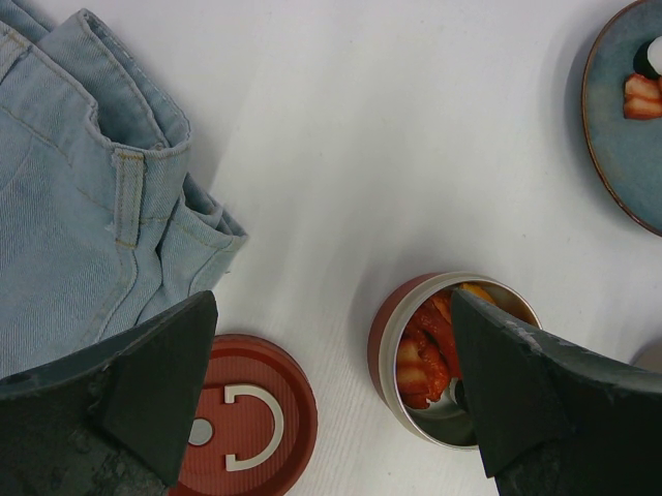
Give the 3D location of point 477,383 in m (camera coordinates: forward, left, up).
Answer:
(0.120, -0.042, -0.041)

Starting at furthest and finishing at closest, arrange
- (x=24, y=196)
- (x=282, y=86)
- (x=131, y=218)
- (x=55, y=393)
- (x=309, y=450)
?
(x=282, y=86)
(x=309, y=450)
(x=24, y=196)
(x=131, y=218)
(x=55, y=393)

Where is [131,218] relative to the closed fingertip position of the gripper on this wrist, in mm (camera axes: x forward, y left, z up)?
(55, 102, 34)

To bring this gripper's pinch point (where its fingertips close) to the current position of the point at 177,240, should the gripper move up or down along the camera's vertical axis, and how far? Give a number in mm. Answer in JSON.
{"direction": "up", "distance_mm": 23}

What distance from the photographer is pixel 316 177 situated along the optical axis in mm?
292

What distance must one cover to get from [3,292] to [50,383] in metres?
0.212

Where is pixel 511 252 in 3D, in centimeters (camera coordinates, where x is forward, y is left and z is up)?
(32.6, -14.1, -0.4)

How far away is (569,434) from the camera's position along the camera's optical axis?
0.239 feet

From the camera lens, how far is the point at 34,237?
238mm

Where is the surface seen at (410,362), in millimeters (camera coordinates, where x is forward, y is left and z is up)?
(254, -46, -73)

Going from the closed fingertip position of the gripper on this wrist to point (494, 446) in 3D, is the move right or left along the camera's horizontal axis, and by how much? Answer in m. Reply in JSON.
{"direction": "right", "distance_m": 0.045}

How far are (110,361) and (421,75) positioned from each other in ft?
0.990

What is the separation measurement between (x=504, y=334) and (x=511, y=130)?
278 millimetres

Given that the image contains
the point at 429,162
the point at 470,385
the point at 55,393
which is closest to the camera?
the point at 55,393

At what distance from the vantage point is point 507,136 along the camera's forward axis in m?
0.329

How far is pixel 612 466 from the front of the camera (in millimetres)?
64

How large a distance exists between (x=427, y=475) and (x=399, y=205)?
20.5 cm

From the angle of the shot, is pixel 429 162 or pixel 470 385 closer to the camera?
pixel 470 385

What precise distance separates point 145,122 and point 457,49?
9.57 inches

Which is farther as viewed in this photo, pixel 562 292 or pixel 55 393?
pixel 562 292

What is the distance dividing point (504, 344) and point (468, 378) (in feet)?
0.108

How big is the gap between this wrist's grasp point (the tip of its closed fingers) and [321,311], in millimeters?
142

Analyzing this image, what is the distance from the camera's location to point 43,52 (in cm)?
22.9

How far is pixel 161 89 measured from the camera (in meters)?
0.269

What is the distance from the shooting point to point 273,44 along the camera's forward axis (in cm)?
28.9

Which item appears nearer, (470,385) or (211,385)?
(470,385)

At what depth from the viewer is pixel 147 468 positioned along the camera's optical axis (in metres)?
0.094
